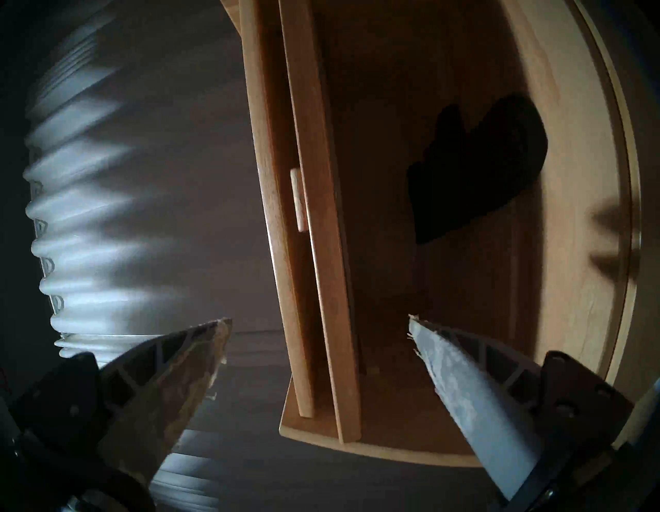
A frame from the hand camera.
### Is the surface at 362,481 or is the black socks located at 482,167 the farther one from the camera?
From the camera's viewpoint, the farther of the surface at 362,481 and the black socks located at 482,167 is the surface at 362,481.

### How far away does the surface at 228,433 sit from the point where this was shot?
As far as I can tell, the surface at 228,433 is 114.9 centimeters from the camera.

### I need to know if the surface at 105,263 is closer than 80 centimeters to the camera.
No.

### Tell me the distance from the viewpoint to the surface at 360,427.
The z-distance from the camera to the surface at 360,427 is 18.4 centimeters.

